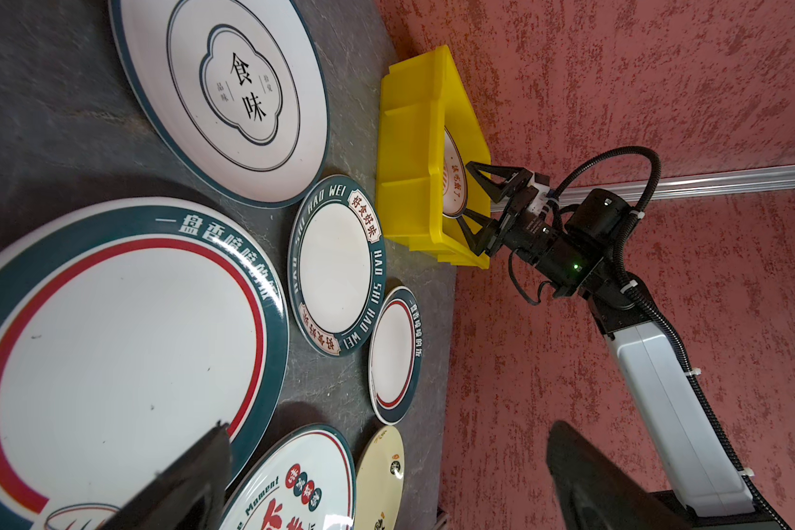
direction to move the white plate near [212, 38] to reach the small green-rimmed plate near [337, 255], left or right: right
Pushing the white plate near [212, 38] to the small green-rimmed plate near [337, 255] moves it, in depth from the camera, farther
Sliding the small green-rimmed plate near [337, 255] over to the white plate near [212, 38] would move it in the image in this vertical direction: up.
